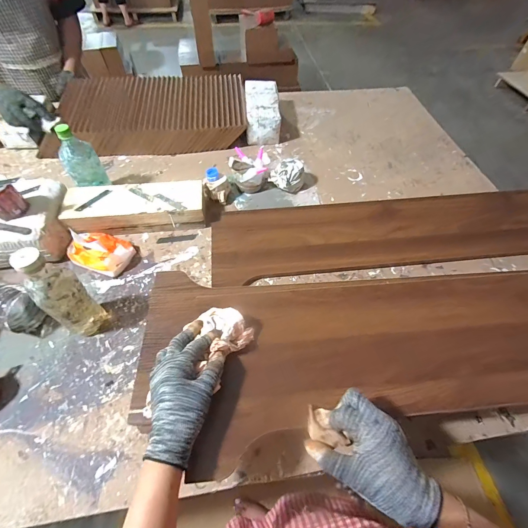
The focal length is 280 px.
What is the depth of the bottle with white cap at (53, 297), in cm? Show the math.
Endpoints: (16, 251), (97, 332)
Actual span ≈ 20.7 cm
Span in the image = sqrt((97 - 16)^2 + (332 - 251)^2) = 115 px
Distance from the camera = focal length * actual span / span in the image = 280 * 20.7 / 115 = 50.4 cm
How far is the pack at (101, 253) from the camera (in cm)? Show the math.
Endpoints: (69, 229), (136, 251)
Actual span ≈ 16.8 cm
Span in the image = sqrt((136 - 69)^2 + (251 - 229)^2) = 71 px
Distance from the camera = focal length * actual span / span in the image = 280 * 16.8 / 71 = 66.3 cm
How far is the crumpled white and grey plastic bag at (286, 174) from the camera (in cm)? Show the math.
Endpoints: (269, 177), (304, 177)
Actual span ≈ 10.3 cm
Span in the image = 304 - 269 = 35 px
Distance from the camera = focal length * actual span / span in the image = 280 * 10.3 / 35 = 82.4 cm
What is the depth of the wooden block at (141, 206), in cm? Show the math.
Endpoints: (60, 213), (206, 204)
Actual span ≈ 37.8 cm
Span in the image = sqrt((206 - 60)^2 + (213 - 204)^2) = 146 px
Distance from the camera = focal length * actual span / span in the image = 280 * 37.8 / 146 = 72.5 cm
